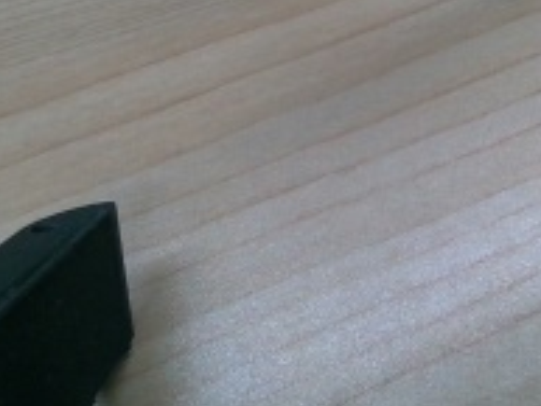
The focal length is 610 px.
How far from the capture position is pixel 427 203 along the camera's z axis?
148mm

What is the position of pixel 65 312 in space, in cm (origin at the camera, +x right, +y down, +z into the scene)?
(-2.7, 1.5, 8.6)

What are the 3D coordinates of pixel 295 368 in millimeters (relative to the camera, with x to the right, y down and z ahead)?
(6, 37, 136)

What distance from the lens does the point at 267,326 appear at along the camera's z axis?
14.0 centimetres

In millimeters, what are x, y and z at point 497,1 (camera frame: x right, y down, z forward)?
(67, -60, 171)

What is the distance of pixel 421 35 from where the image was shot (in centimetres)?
16.9

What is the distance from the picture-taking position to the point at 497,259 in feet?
0.46

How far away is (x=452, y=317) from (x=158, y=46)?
11.0cm

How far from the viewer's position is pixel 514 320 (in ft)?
0.44

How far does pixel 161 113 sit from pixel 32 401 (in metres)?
0.10

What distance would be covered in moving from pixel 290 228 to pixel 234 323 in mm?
26

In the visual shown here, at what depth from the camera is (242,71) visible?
0.17 metres

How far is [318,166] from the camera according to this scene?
6.12 inches

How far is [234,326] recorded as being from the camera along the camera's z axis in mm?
141

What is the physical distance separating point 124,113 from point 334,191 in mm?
61

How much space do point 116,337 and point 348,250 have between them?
6.3 centimetres

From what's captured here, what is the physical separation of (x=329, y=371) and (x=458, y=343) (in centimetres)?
3.0

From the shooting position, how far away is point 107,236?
99 millimetres
